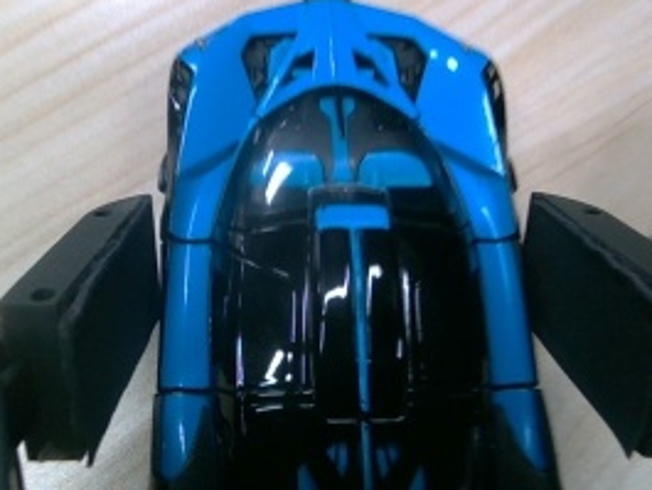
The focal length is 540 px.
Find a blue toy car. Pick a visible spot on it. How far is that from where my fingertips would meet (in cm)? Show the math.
Where the fingertips would meet: pixel (333, 230), depth ≈ 11.4 cm
Blue toy car: pixel (348, 377), depth ≈ 7.0 cm
Forward = object depth − fingertip depth = 7.0 − 11.4 = -4.4 cm
Right of the fingertips ≈ -0.2 cm
Down from the fingertips ≈ 1.7 cm
Total distance = √(forward² + right² + down²) = √((-4.4)² + (-0.2)² + 1.7²) = 4.7 cm
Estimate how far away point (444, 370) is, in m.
0.073
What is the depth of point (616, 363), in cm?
6.8
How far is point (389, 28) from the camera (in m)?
0.110
